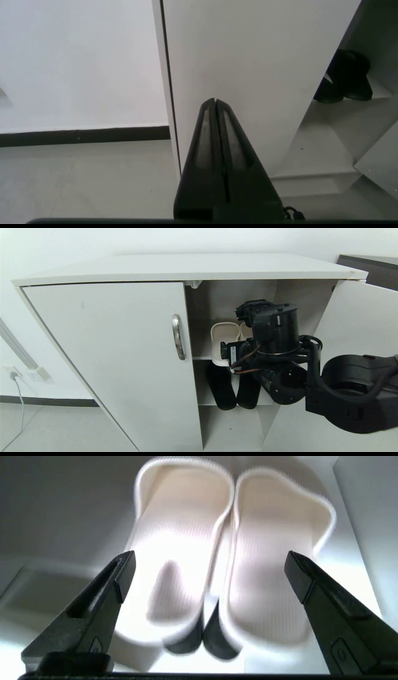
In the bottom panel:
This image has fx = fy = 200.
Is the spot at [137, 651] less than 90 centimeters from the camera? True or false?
true
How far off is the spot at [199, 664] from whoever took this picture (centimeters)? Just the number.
34.7
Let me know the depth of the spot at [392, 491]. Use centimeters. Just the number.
22.9
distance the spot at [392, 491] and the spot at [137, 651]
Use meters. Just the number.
0.424
